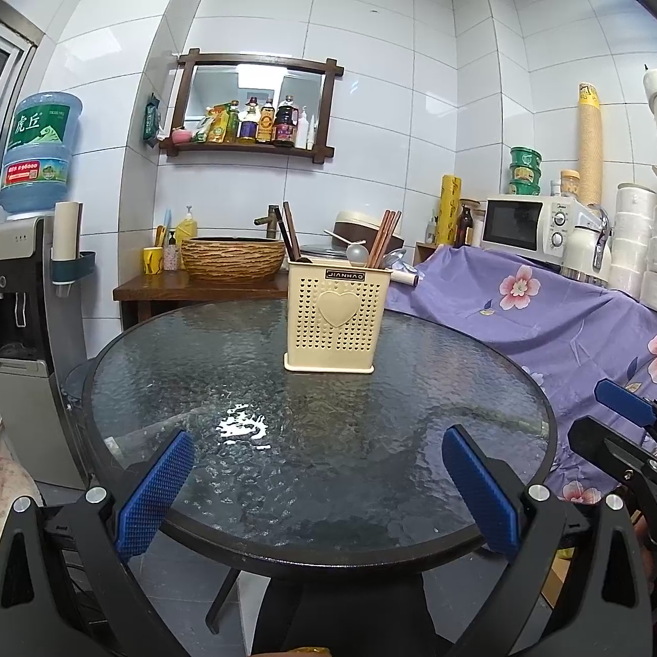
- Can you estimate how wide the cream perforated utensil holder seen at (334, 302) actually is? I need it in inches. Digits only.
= 5.2
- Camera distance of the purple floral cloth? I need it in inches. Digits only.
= 24.6
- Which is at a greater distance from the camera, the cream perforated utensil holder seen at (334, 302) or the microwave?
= microwave
